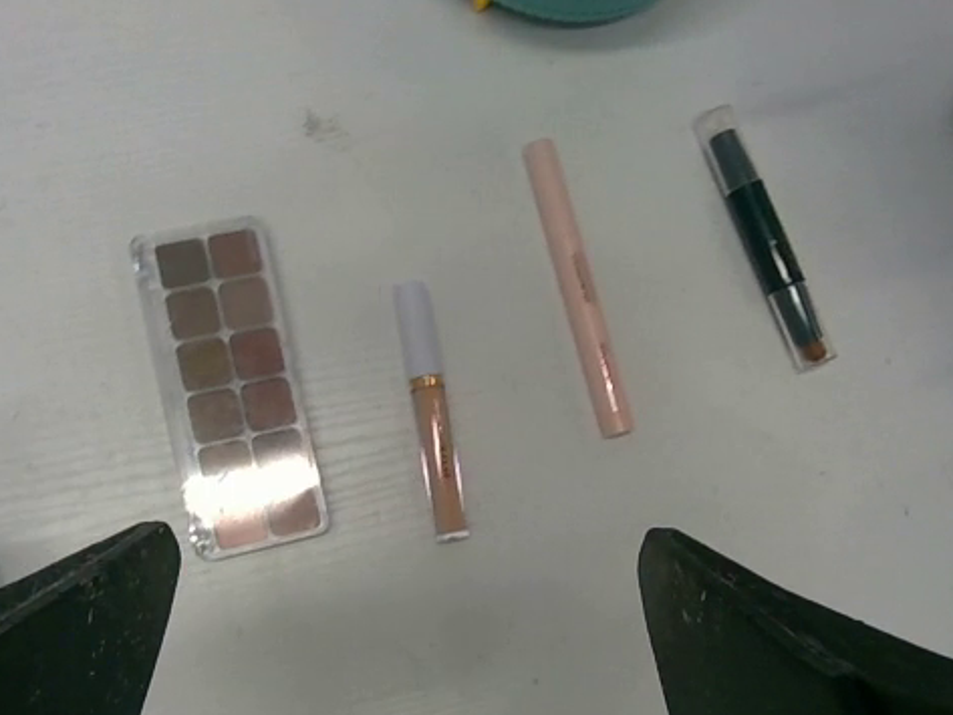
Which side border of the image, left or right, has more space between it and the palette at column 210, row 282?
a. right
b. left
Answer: a
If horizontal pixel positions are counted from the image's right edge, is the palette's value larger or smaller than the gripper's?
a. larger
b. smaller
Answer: a
